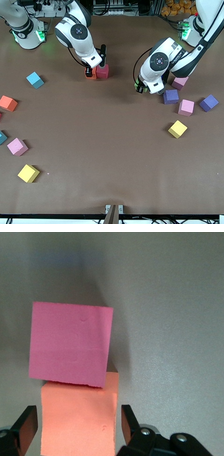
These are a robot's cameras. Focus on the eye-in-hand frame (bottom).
Question: how far left or right do the fingers have to go to be in line with the small matte orange cube seen at x=79, y=419
Answer in cm.
Answer: right: 0.2

